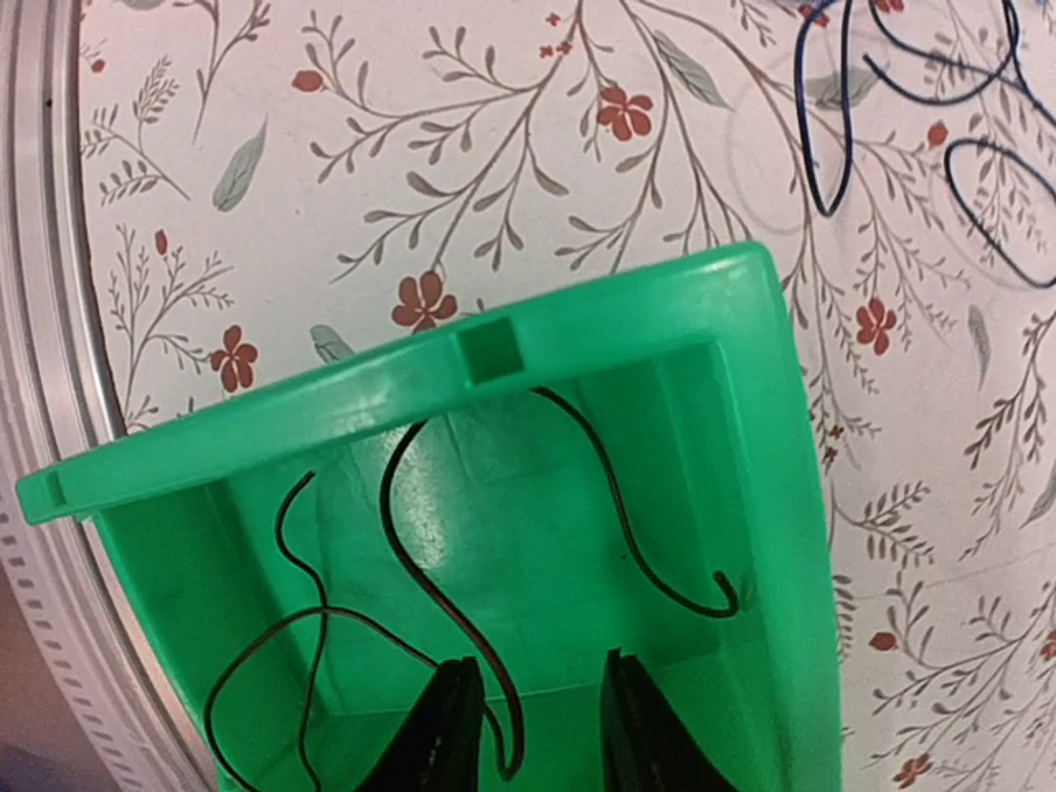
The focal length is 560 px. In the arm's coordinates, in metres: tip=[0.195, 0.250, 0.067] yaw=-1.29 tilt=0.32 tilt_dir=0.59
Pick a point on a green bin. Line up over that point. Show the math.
Green bin: pixel (617, 347)
Going straight down, the gripper lands at: (556, 555)
Offset right in the image ≈ 0.012 m
Offset up in the image ≈ 0.061 m
Image right, in the arm's axes = (cos(yaw), sin(yaw)) = (cos(-1.29), sin(-1.29)) = (0.277, -0.961)
Image up, in the arm's axes = (-sin(yaw), cos(yaw)) = (0.961, 0.277)
Move = offset right * image right + offset up * image up = 0.012 * (0.277, -0.961) + 0.061 * (0.961, 0.277) = (0.062, 0.005) m
New position = tip + move = (0.195, 0.250) + (0.062, 0.005) = (0.257, 0.255) m
Length of the move = sqrt(0.062^2 + 0.005^2) = 0.062 m
Lined up before the move (within 0.02 m)? 0.062 >= 0.02, so no
